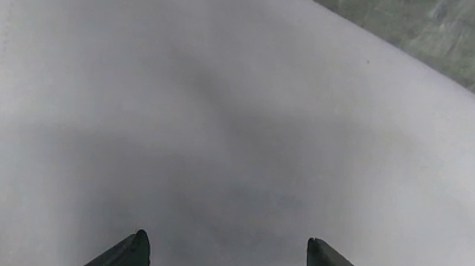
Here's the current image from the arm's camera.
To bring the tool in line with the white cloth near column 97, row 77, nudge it left.
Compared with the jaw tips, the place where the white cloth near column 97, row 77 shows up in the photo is higher.
